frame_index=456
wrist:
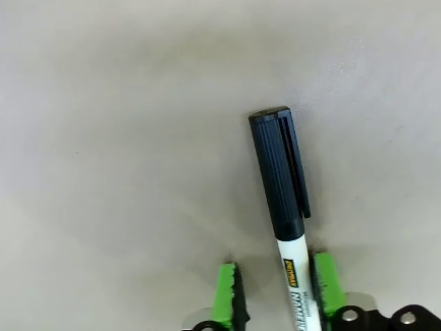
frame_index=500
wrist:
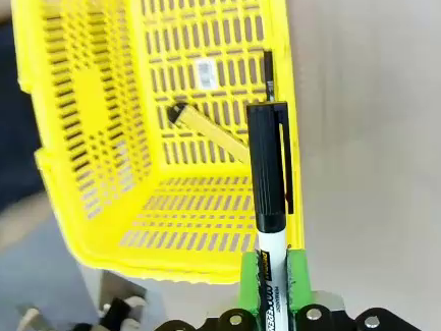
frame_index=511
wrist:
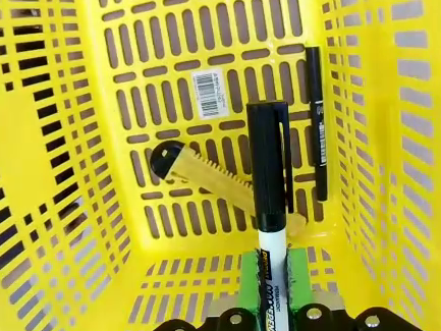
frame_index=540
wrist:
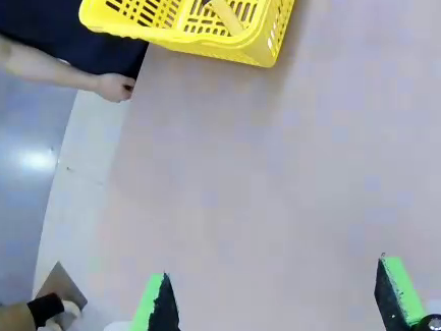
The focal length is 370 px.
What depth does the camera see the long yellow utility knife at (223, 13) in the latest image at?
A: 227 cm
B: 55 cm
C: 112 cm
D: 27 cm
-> B
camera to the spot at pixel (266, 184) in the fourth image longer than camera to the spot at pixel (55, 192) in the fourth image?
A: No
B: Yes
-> A
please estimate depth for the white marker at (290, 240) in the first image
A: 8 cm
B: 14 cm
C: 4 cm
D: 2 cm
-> B
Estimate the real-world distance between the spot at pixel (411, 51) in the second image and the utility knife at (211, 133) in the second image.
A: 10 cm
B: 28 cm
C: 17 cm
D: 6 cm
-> B
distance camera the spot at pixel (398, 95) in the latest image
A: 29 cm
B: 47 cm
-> B
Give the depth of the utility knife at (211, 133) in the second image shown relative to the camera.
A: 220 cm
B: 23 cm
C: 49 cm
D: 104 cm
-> C
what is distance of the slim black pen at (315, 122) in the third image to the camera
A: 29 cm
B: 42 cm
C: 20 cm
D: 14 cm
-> A
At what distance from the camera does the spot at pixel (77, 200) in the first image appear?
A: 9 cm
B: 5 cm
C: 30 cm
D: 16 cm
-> D
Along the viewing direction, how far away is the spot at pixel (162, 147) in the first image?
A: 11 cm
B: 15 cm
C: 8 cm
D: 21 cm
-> B
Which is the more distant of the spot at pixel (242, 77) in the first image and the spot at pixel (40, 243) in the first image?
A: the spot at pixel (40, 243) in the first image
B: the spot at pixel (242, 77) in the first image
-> A
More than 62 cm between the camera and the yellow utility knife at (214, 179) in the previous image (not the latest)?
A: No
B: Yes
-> A
